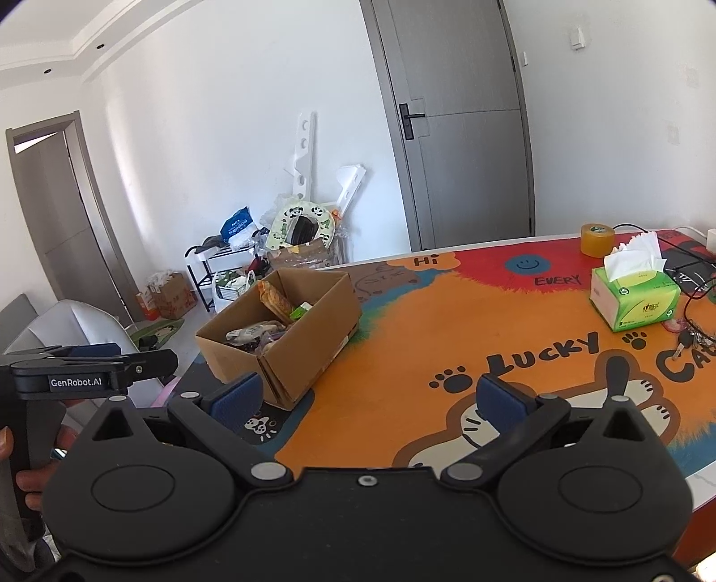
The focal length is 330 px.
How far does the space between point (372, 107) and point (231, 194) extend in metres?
1.13

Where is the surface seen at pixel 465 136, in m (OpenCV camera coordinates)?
(0.598, -0.980, 1.828)

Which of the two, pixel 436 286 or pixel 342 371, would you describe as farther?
pixel 436 286

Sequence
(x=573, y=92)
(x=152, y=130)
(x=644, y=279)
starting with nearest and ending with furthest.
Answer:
(x=644, y=279), (x=573, y=92), (x=152, y=130)

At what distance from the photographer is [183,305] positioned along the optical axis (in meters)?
2.47

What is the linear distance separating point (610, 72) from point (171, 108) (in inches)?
102.25

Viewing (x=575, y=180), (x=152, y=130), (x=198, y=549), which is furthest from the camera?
(x=152, y=130)

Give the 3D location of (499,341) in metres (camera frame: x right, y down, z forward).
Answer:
(0.186, 0.064, 0.445)

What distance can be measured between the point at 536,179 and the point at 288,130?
62.71 inches

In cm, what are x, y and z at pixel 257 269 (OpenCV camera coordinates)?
(-75.4, -18.3, 218.8)

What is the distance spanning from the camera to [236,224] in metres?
2.15

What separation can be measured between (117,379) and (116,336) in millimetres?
910

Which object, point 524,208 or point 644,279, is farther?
point 524,208

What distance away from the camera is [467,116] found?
176.3cm

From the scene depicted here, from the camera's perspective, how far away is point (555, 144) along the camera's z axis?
55.14 inches

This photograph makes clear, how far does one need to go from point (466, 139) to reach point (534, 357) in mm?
1818

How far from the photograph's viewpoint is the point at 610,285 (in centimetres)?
38.8

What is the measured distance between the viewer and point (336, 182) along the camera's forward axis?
2041 mm

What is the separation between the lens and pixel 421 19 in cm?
147.6

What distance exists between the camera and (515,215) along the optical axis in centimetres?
203.3

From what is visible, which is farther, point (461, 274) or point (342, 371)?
point (461, 274)

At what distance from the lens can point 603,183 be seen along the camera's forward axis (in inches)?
40.62

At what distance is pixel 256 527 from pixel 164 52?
9.240ft
